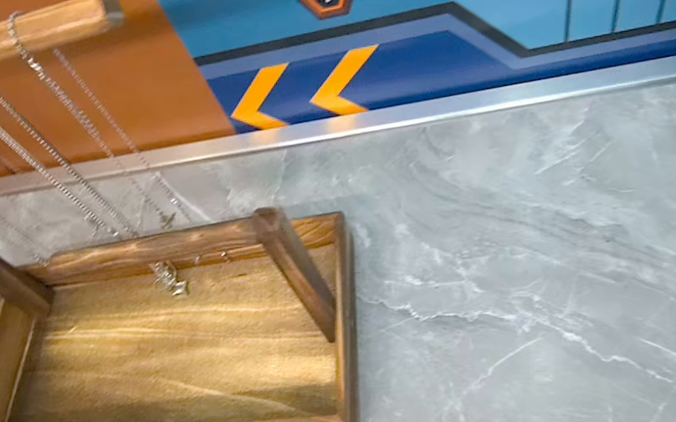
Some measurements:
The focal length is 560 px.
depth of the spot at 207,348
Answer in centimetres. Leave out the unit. 44.3
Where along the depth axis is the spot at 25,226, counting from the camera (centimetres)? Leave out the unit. 57.6
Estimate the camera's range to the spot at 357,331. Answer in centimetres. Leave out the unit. 41.7
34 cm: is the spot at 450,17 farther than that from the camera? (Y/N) Y.
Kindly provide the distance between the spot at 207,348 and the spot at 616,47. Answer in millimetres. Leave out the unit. 416
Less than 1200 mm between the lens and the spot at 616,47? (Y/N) Y.
